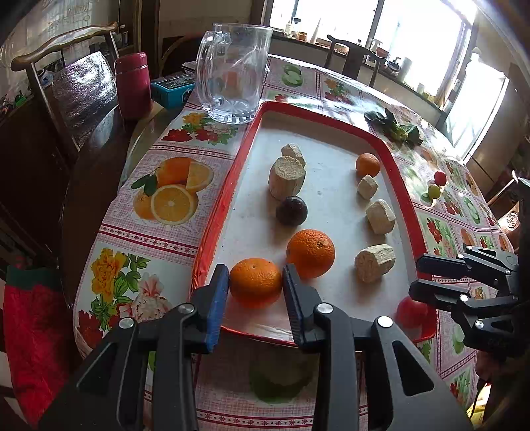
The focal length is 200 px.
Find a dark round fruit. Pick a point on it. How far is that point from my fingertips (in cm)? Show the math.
Where the fingertips would meet: at (254, 270), depth: about 13.1 cm
Dark round fruit: at (291, 211), depth: about 16.4 cm
Ahead = object depth - fingertip depth = 16.4 - 13.1 = 3.3 cm
Right of the fingertips: about 3.0 cm
Down from the fingertips: about -4.0 cm
Straight-line distance = sqrt(ahead^2 + right^2 + down^2) = sqrt(3.3^2 + 3.0^2 + (-4.0)^2) = 6.0 cm
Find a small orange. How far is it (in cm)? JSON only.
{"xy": [255, 282], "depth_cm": 10.9}
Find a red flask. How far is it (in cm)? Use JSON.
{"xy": [132, 85], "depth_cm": 26.1}
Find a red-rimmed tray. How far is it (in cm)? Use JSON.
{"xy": [326, 146], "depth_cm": 26.9}
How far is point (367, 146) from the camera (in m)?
0.28
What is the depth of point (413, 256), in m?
0.17
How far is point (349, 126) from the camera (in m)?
0.28
